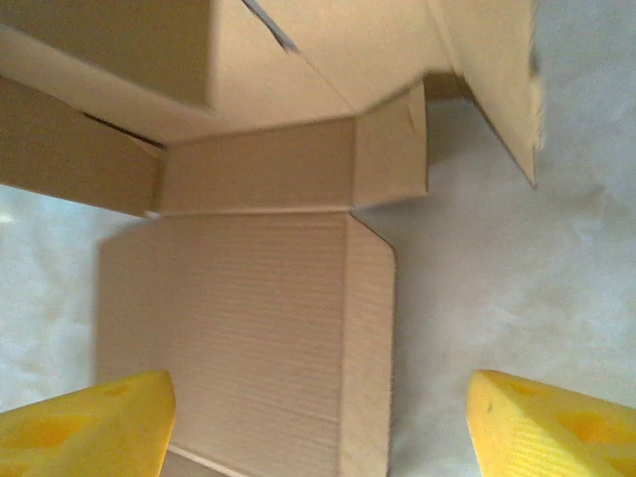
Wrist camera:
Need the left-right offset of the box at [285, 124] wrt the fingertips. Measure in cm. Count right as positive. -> -1.8
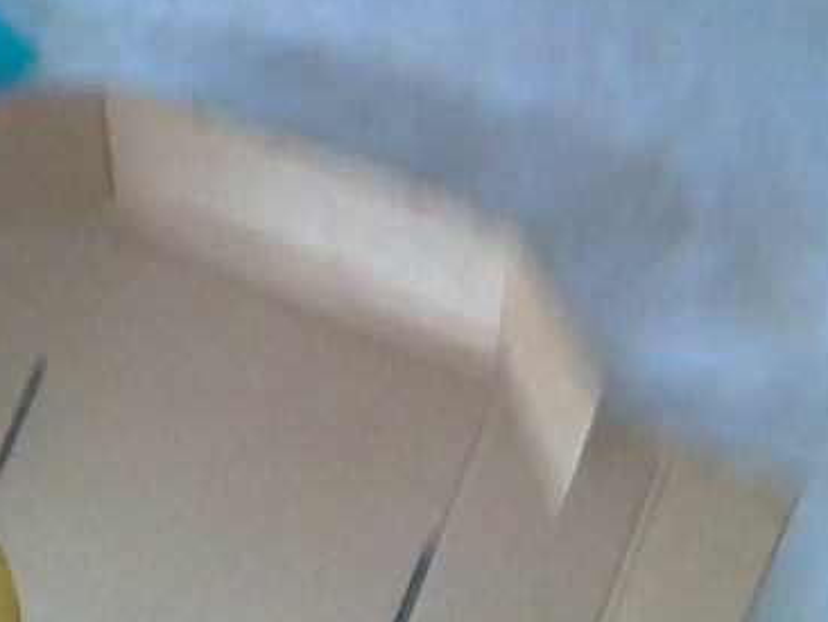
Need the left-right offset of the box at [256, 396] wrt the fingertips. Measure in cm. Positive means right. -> -6.3
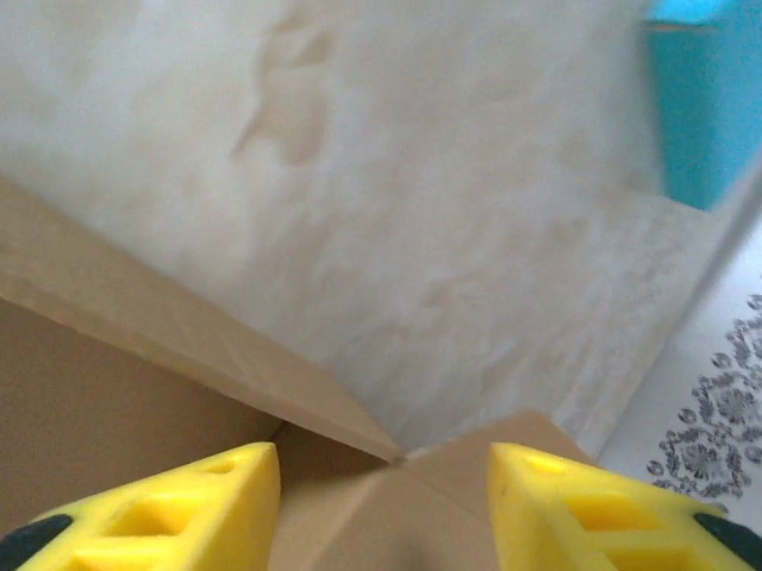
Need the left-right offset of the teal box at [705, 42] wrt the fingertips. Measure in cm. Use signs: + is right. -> 14.5
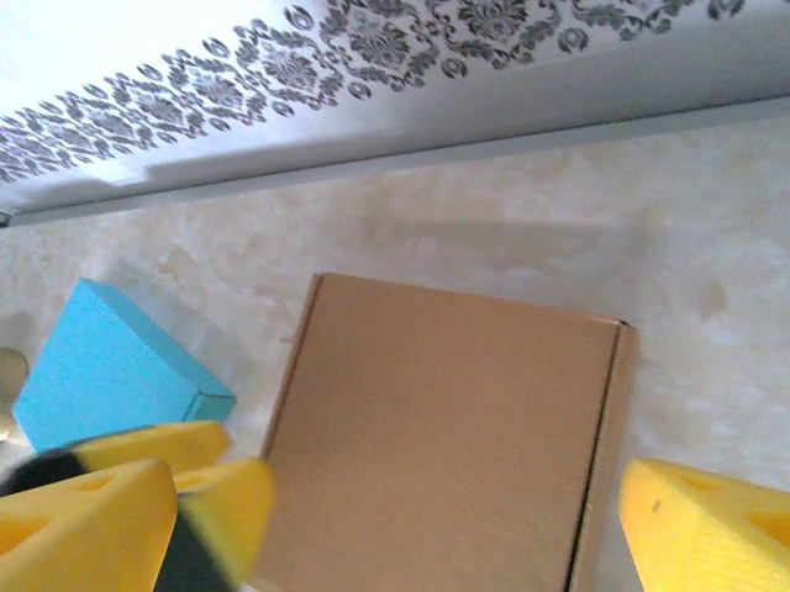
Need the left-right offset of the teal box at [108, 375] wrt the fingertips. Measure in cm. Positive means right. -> -21.0
